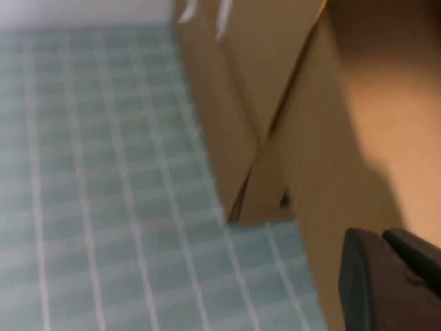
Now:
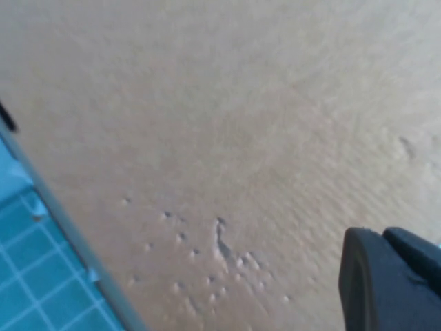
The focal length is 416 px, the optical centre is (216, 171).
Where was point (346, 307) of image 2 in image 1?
on the gripper
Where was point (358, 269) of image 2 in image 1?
on the gripper
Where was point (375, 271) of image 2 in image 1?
on the gripper
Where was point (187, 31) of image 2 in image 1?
out of view
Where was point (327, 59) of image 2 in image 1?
out of view
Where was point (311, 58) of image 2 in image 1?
out of view
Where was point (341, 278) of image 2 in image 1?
on the gripper
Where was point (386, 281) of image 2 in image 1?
on the gripper
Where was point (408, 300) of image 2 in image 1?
on the gripper
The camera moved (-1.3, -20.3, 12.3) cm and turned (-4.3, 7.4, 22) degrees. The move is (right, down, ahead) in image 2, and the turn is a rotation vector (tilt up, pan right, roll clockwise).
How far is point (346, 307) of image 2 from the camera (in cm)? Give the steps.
In image 1: it moves with the camera, so can't triangulate
Estimated depth ≈ 11.1 cm
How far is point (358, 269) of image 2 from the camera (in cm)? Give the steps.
In image 1: it moves with the camera, so can't triangulate
Estimated depth ≈ 9.8 cm
